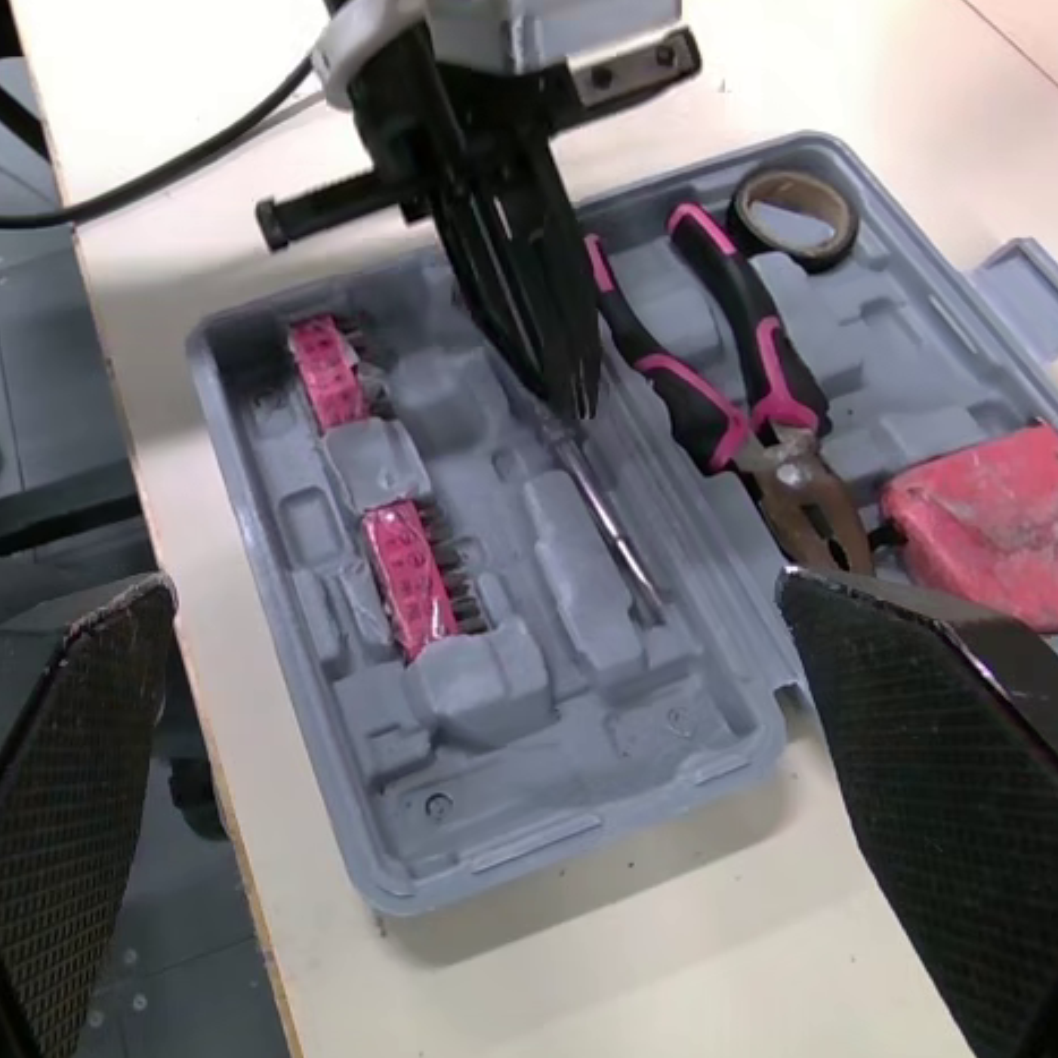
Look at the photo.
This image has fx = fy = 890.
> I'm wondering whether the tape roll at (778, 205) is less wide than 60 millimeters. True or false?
True
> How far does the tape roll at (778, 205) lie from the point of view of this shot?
Approximately 318 millimeters.
